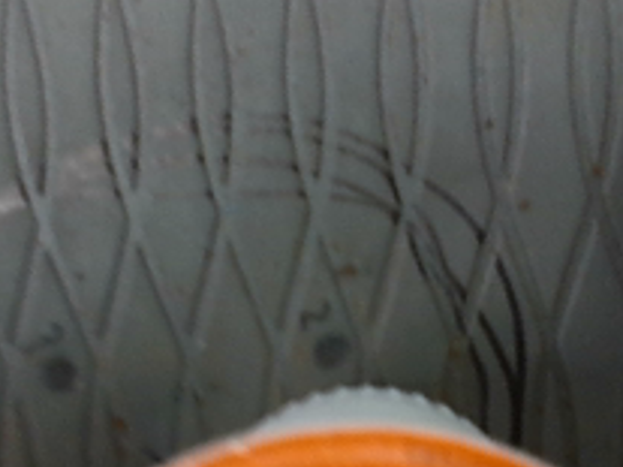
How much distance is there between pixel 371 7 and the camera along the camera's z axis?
0.10 metres

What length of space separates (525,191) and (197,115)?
0.04m

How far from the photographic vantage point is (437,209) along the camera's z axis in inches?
3.85

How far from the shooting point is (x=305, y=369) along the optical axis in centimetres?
9.9

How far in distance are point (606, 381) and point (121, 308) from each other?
0.05 meters

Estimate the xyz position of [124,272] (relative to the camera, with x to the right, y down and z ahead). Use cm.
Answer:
(-2.0, 0.4, 10.1)

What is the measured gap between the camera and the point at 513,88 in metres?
0.10

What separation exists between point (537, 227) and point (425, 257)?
0.040ft

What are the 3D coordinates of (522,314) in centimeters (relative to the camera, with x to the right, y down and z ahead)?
(2.3, 0.9, 9.8)

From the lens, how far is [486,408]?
9.9 centimetres

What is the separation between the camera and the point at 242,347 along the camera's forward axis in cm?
10.0

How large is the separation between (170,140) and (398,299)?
3.0cm

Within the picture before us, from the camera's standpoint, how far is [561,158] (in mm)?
97

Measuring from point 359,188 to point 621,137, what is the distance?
2.8 cm

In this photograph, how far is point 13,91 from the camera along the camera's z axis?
3.93 inches

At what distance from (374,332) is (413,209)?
0.046 feet

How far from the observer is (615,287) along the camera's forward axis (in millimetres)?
97

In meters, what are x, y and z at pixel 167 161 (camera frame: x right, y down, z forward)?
(-0.016, -0.008, 0.099)
